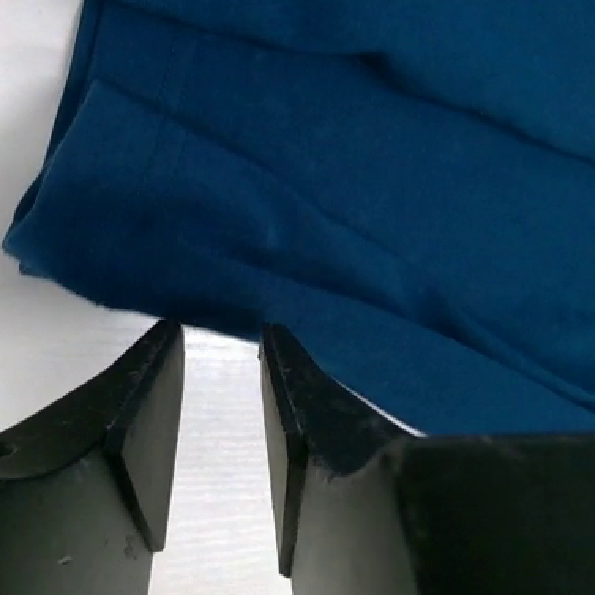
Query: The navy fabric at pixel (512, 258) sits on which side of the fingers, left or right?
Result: right
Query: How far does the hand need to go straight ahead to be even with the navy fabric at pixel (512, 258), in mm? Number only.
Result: 52
